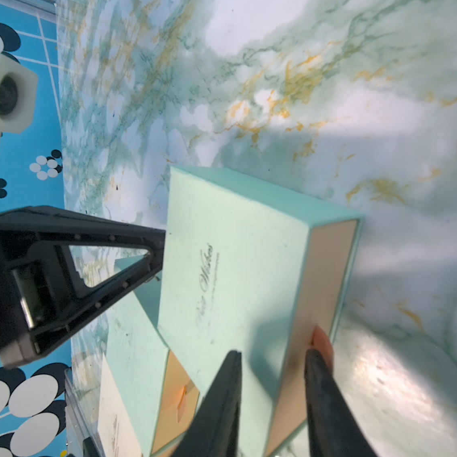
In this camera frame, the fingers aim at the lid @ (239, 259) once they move up.
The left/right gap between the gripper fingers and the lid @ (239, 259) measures 1.0cm left.
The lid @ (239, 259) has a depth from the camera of 10.1cm.
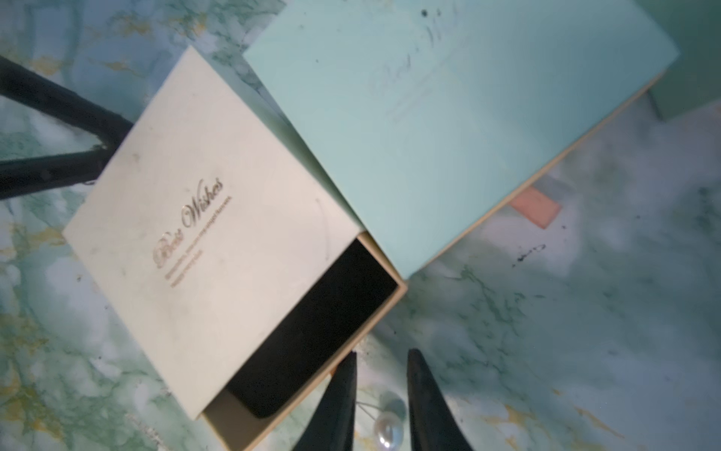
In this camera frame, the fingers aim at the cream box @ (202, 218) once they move up.
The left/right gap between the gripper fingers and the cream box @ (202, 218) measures 6.6cm left.
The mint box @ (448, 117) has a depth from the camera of 7.7cm.
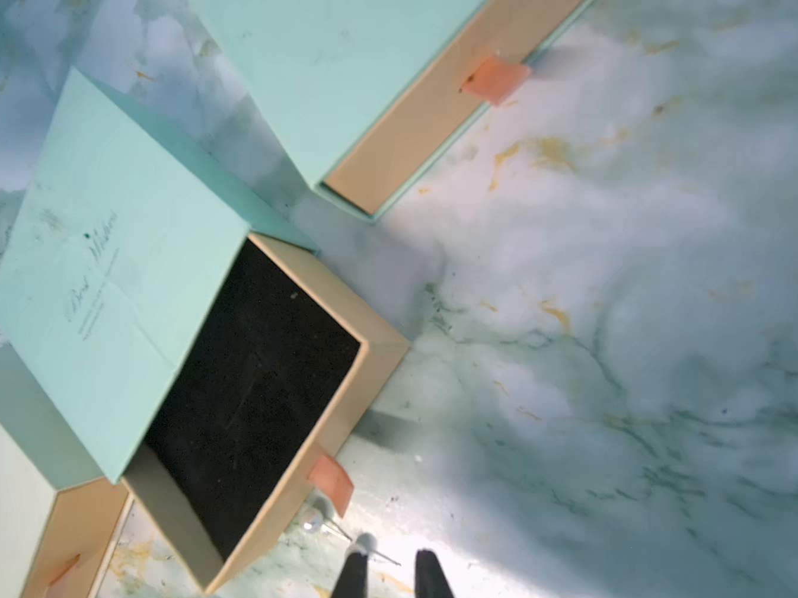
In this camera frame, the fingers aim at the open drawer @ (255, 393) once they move up.
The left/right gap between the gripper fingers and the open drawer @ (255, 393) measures 3.8cm left.
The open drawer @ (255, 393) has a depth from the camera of 12.0cm.
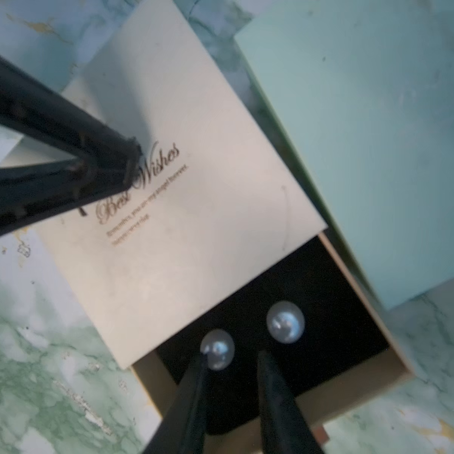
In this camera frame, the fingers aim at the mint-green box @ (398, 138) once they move up.
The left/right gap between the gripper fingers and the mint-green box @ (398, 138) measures 4.9cm right.
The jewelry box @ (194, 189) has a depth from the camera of 8.7cm.
